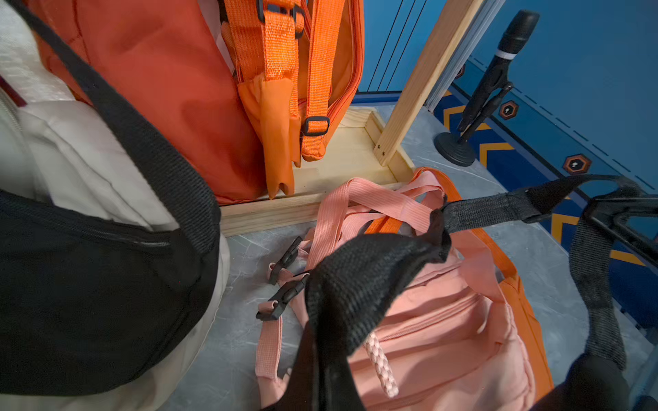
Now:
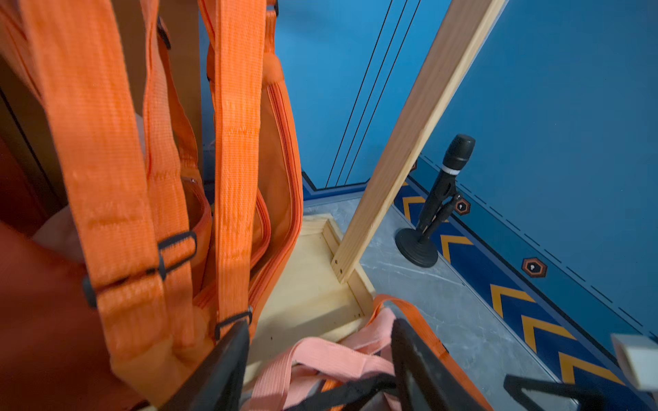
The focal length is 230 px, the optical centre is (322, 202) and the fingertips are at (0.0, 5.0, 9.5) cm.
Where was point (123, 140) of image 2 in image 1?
out of view
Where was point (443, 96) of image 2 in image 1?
out of view
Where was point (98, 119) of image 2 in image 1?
out of view
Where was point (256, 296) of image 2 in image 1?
[329, 119]
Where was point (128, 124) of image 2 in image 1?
out of view
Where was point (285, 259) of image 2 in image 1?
[345, 103]
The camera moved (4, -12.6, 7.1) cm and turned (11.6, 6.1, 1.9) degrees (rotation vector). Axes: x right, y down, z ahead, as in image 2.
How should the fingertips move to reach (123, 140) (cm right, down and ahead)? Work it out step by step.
Same point in image 1: out of view, so can't triangulate
Depth by eye ≈ 9.6 cm
Right of the camera ≈ -8.3 cm
Down from the camera ≈ -2.4 cm
Offset = (right, down, depth) - fingertips = (-8.3, -2.4, 9.6) - (0.0, 5.0, 9.5) = (-8.3, -7.4, 0.1) cm
Between the fingers? no
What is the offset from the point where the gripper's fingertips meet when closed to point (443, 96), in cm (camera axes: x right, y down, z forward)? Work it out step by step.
Same point in image 1: out of view, so can't triangulate
Depth by eye ≈ 25.5 cm
Right of the camera ≈ 13.5 cm
Down from the camera ≈ -11.0 cm
Offset = (right, down, depth) - fingertips = (13.5, -11.0, 25.5) - (0.0, 5.0, 9.5) = (13.5, -16.0, 16.0) cm
Between the fingers? no
